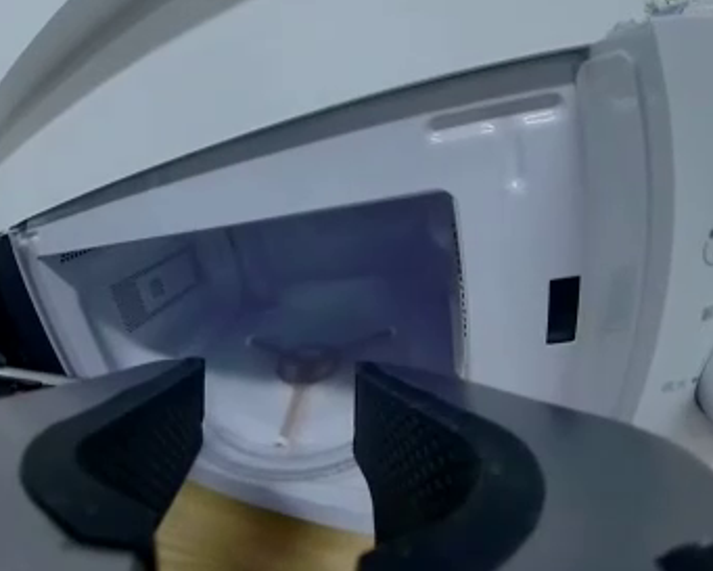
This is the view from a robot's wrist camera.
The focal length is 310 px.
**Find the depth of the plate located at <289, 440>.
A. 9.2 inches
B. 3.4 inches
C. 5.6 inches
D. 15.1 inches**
A

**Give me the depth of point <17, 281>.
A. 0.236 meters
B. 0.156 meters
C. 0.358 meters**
B

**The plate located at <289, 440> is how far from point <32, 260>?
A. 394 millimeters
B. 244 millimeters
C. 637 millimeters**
B

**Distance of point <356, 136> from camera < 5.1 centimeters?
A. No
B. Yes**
A

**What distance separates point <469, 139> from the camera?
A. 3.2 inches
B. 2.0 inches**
A

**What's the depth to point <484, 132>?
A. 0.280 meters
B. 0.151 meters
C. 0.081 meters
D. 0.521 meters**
C

